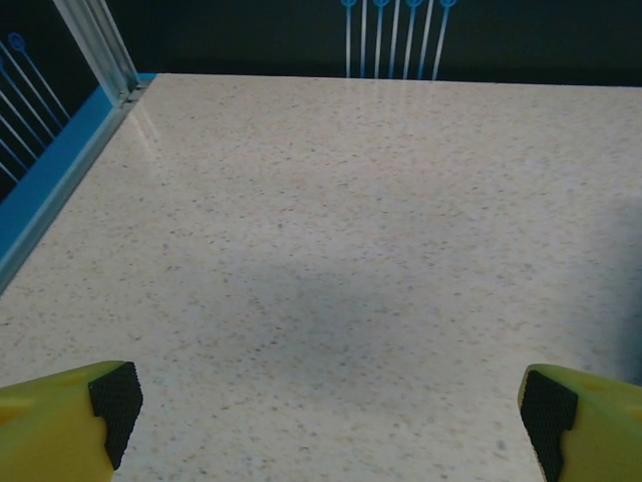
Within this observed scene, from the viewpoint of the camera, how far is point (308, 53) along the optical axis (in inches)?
19.71

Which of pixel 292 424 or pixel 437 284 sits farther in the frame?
pixel 437 284

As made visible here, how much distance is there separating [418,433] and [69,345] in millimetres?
262

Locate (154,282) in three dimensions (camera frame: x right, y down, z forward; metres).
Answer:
(-0.139, 0.035, 0.325)

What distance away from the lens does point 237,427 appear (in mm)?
254

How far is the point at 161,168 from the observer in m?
0.411

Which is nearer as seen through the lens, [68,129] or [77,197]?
[77,197]

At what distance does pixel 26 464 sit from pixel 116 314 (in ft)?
0.901

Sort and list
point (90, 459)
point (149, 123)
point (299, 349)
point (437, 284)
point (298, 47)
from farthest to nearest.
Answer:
1. point (298, 47)
2. point (149, 123)
3. point (437, 284)
4. point (299, 349)
5. point (90, 459)

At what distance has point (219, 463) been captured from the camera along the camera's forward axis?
242 mm

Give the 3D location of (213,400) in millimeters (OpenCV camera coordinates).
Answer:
(-74, 109, 265)

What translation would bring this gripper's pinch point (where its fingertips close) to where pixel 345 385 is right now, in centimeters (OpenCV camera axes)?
(1.6, 6.5, 17.4)

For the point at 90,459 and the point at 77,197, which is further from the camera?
the point at 77,197

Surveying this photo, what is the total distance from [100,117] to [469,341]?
490 millimetres

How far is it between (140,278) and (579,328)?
34.5cm

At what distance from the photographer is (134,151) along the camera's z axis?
43.1 cm

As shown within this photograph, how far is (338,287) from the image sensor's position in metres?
0.313

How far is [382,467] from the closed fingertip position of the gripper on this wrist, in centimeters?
18.0

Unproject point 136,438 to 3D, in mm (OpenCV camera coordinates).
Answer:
(-120, 129, 253)

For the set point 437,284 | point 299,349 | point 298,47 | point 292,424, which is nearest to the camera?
point 292,424

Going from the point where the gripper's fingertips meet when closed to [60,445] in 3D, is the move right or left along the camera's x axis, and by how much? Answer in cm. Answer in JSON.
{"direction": "left", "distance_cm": 4.7}

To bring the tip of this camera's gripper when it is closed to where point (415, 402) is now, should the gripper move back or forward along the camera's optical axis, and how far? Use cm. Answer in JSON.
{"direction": "forward", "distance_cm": 16.4}

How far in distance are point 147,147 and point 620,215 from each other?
1.555ft

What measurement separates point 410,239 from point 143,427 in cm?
24.5

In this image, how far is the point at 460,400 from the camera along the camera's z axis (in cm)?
25.7

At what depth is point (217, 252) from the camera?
340 millimetres

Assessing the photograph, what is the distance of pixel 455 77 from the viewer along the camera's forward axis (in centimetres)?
49.9
